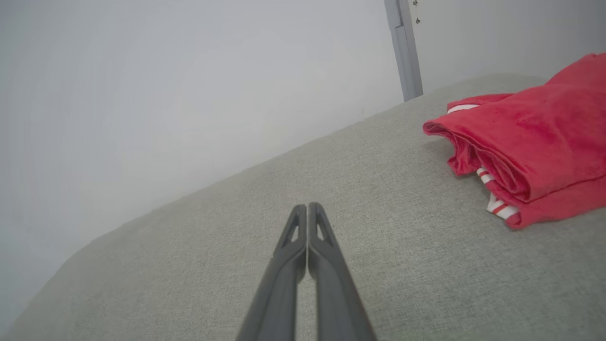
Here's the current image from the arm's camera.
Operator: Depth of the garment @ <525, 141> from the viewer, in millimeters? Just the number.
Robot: 183
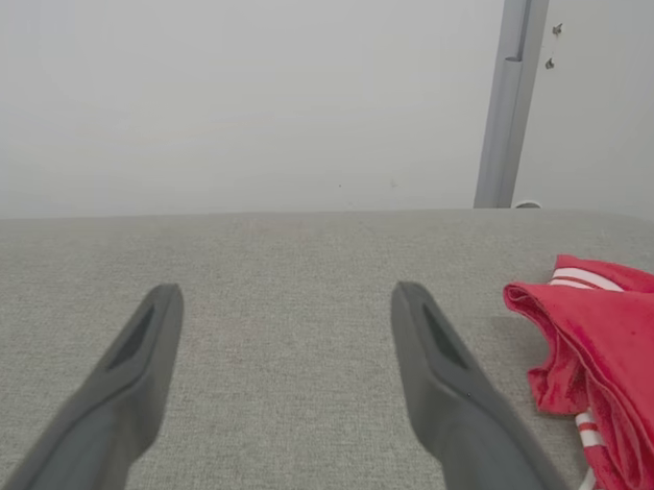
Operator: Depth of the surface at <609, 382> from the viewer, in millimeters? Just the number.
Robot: 242
